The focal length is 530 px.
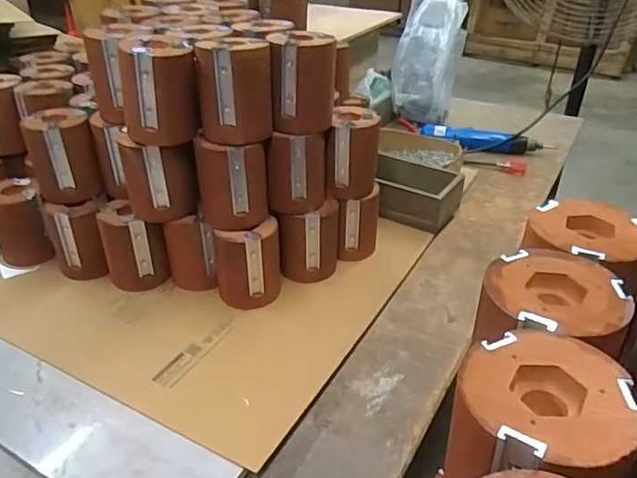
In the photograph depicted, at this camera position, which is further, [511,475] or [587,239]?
[587,239]

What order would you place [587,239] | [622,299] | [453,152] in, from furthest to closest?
[453,152] > [587,239] > [622,299]

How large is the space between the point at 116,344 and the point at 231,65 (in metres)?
0.335

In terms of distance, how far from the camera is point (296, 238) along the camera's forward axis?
67.5 centimetres

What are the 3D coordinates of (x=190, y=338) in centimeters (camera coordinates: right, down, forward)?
(-14.8, 11.5, 61.2)

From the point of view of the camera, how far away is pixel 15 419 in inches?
20.56

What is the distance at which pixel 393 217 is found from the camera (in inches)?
32.28

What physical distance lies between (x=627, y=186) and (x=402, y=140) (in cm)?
170.7

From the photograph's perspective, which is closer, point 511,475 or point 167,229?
point 511,475

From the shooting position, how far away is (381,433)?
0.525 metres

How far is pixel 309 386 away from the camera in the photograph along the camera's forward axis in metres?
0.551

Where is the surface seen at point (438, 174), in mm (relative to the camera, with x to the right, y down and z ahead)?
(199, -107, 888)

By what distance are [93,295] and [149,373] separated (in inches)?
7.01

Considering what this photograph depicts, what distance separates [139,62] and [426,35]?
0.728 meters

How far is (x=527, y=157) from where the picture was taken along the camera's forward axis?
3.377 ft

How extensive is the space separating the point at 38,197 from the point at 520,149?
0.866 meters

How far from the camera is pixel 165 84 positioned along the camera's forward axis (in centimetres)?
56.6

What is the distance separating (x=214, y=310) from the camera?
660 millimetres

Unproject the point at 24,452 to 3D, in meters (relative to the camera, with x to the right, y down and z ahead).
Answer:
(-0.272, 0.198, 0.489)

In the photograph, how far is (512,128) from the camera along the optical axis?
115.8 centimetres

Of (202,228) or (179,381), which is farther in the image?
(202,228)

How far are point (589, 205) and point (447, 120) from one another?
84.8 cm

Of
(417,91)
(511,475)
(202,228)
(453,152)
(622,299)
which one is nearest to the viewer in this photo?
(511,475)
